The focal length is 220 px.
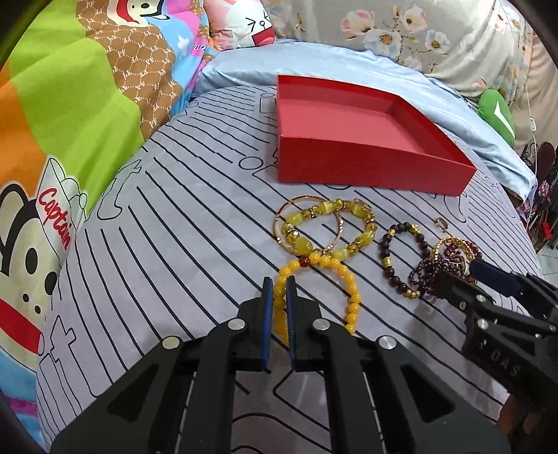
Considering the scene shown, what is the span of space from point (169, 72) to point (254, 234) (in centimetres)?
35.9

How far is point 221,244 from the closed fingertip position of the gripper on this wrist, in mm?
56

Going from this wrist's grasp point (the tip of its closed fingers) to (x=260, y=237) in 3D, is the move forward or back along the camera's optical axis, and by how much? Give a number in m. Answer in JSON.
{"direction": "forward", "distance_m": 0.034}

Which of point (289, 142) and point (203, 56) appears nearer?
point (289, 142)

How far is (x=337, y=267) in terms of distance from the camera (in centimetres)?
14.7

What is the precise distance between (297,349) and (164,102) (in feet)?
1.28

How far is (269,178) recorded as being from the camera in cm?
20.5

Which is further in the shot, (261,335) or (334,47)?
(334,47)

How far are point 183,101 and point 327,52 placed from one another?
2.531ft

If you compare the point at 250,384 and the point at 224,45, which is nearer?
the point at 250,384

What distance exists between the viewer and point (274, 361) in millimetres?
111

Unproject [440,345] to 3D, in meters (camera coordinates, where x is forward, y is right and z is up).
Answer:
(0.110, 0.124, -0.091)

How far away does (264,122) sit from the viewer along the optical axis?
0.28m

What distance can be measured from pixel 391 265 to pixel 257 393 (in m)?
0.13

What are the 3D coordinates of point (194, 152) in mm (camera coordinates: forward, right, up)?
(229, -100, 88)

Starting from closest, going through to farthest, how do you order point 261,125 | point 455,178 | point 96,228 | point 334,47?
point 96,228
point 455,178
point 261,125
point 334,47

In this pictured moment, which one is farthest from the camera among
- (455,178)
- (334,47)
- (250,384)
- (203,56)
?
(334,47)

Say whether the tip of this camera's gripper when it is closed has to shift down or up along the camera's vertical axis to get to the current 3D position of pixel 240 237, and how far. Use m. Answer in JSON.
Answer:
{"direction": "up", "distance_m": 0.027}

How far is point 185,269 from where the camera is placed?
14.4cm

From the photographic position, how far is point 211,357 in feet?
0.18

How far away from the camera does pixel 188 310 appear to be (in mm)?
126

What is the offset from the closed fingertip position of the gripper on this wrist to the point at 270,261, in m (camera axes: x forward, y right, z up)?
(0.023, -0.006, 0.010)

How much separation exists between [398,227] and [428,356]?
0.377ft

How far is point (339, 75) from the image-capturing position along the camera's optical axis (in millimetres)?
408

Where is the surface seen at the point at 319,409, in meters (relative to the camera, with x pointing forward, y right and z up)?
(0.092, 0.024, -0.108)

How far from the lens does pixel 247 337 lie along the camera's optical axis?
0.07 m

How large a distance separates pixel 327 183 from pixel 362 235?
6.4cm
